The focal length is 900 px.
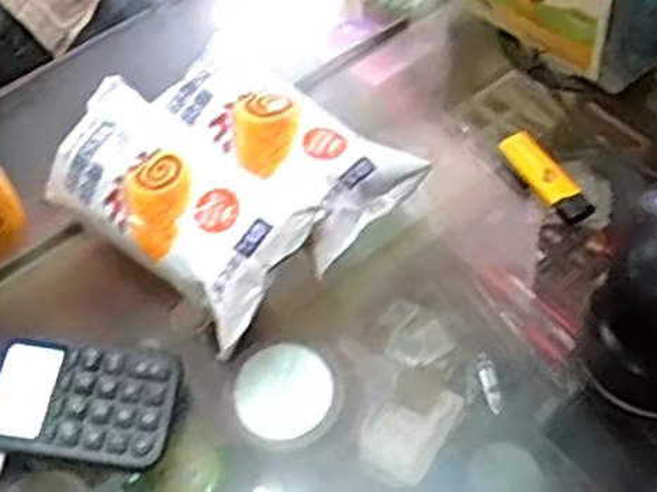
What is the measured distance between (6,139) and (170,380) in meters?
0.581

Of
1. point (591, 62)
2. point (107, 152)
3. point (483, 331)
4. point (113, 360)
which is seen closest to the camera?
point (113, 360)

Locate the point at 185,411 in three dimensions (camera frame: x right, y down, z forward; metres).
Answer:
(-0.091, 0.105, 0.568)

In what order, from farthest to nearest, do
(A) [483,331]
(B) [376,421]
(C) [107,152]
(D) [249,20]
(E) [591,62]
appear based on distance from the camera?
(D) [249,20]
(A) [483,331]
(B) [376,421]
(E) [591,62]
(C) [107,152]

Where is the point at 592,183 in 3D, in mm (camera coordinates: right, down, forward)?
(247, -59, 849)

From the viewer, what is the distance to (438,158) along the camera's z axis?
2.781ft

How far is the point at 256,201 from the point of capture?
0.532 m

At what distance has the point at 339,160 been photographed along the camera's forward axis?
562 mm

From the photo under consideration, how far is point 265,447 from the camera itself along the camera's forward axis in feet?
1.772

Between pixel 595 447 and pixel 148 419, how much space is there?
1.587ft

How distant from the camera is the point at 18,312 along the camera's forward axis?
0.598 meters

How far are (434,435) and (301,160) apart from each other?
0.305 m

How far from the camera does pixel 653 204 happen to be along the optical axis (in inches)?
17.46

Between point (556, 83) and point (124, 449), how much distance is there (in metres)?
0.416

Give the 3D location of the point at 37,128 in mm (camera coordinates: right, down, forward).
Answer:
(-330, -133, 1003)

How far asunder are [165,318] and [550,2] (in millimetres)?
351

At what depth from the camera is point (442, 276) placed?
84.7cm

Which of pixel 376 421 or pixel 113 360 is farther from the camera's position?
pixel 376 421

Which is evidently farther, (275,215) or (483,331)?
(483,331)

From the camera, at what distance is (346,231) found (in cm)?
55.9

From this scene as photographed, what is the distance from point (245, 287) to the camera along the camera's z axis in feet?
1.692

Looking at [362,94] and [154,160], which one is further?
[362,94]

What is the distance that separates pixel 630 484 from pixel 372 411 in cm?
25.7
